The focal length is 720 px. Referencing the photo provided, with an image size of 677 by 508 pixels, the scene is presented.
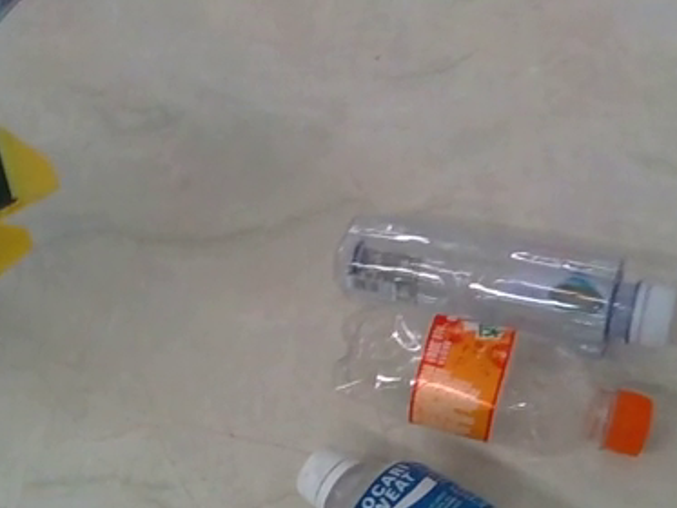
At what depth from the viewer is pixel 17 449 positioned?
457 mm

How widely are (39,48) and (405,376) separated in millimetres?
575

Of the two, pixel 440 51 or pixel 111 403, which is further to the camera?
pixel 440 51

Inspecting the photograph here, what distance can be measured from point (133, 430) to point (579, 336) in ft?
0.89

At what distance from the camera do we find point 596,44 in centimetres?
51.6

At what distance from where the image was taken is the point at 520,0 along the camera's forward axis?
1.852 ft

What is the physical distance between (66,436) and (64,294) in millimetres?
116

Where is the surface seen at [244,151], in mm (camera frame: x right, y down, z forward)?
(-73, -79, 557)

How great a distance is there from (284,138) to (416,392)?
26.9 cm

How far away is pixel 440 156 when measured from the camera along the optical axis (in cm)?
49.7

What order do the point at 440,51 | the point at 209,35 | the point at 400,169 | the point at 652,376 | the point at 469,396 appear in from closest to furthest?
1. the point at 469,396
2. the point at 652,376
3. the point at 400,169
4. the point at 440,51
5. the point at 209,35

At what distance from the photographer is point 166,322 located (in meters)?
0.48

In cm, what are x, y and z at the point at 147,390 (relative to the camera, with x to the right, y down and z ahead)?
(-12.2, 8.8, 45.5)

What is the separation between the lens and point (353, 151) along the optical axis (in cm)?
52.4

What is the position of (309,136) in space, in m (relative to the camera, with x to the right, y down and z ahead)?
(-0.022, -0.088, 0.546)

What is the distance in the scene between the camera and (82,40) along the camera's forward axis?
2.354ft

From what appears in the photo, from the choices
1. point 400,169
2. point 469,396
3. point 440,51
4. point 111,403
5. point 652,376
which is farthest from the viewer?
point 440,51

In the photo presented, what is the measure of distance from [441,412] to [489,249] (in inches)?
4.86

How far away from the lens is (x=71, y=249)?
1.808 ft

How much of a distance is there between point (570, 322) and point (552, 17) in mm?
280

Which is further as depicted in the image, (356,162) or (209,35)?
(209,35)

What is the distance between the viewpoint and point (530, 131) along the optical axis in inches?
19.15

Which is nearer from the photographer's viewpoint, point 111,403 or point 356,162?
point 111,403
